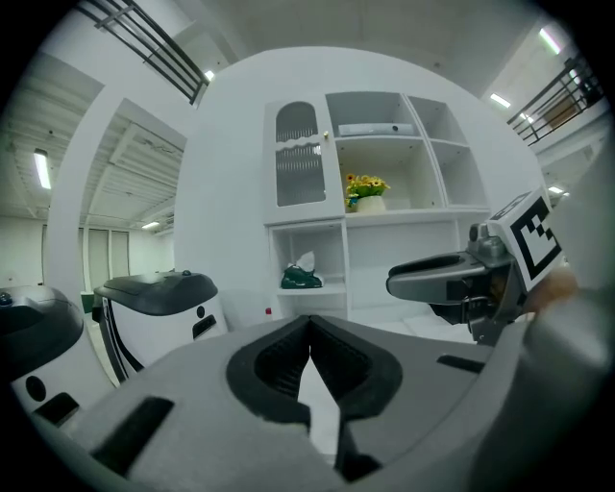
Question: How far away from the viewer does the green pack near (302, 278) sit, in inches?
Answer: 20.8 in

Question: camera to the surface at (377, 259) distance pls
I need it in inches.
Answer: 26.8 in

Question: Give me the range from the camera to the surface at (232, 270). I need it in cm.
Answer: 85.1 cm

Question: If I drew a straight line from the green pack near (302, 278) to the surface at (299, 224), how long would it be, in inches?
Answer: 7.8 in

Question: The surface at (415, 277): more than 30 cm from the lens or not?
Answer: no

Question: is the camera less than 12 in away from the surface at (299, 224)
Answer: no

